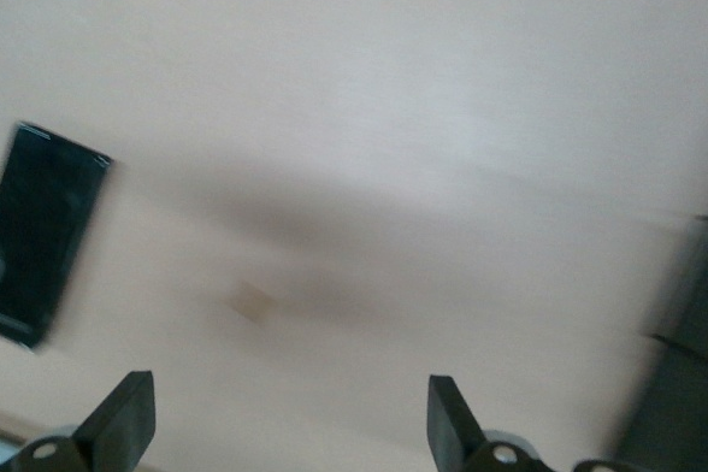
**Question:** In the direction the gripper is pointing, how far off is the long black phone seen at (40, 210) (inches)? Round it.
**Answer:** 7 in

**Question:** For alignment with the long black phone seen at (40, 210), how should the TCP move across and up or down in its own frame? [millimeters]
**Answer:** left by 196 mm / up by 43 mm

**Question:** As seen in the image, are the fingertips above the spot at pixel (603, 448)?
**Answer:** yes

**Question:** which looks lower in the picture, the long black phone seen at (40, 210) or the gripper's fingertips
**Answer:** the gripper's fingertips

